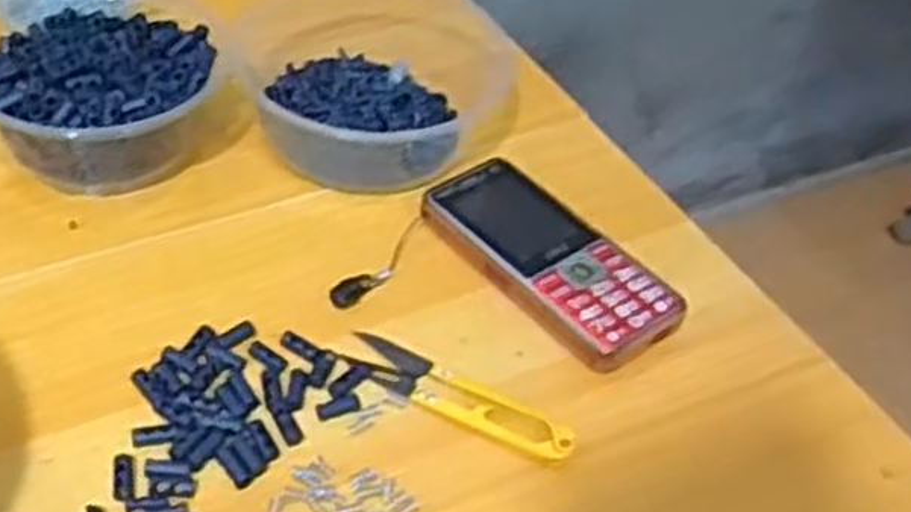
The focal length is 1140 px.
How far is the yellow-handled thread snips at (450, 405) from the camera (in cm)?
48.7
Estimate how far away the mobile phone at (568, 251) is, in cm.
54.2
